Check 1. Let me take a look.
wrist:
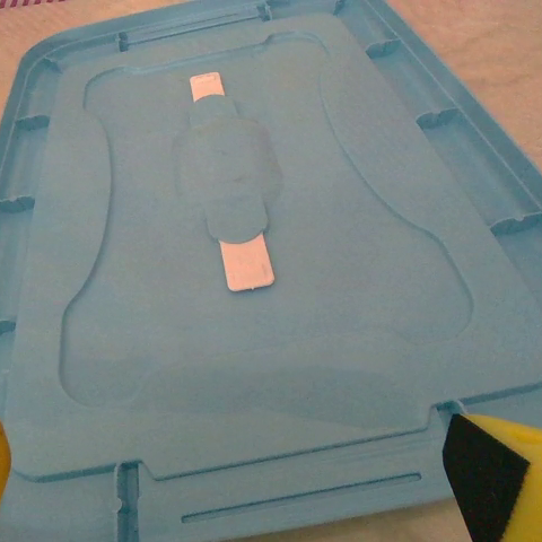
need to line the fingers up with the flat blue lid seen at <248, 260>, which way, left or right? Relative to my fingers, the flat blue lid seen at <248, 260> is on my right.
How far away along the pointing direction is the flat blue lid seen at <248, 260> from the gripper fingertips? The approach depth from the fingertips to the flat blue lid seen at <248, 260> is about 10.1cm.
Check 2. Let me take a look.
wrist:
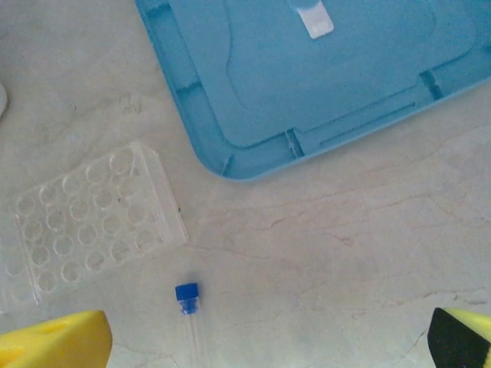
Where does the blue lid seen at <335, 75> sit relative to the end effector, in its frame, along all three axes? To touch the blue lid seen at <335, 75>, the robot must shift its gripper 5.0cm to the right, 4.9cm up and 18.9cm forward.
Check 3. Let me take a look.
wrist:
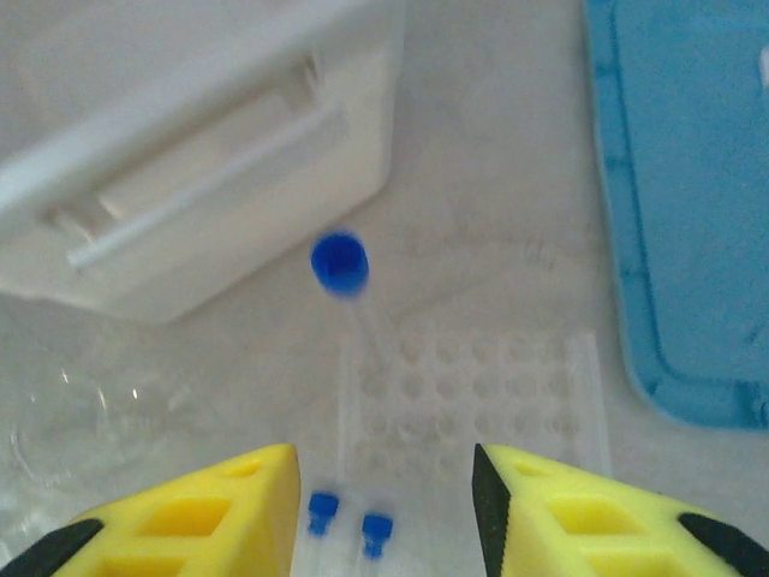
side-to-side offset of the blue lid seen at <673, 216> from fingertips The arm's lateral step to align the jaws with the blue lid seen at <673, 216> is 17.8cm to the right.
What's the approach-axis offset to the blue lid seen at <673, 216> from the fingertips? Looking down the gripper's axis, the fingertips are behind the blue lid seen at <673, 216> by 21.1cm.
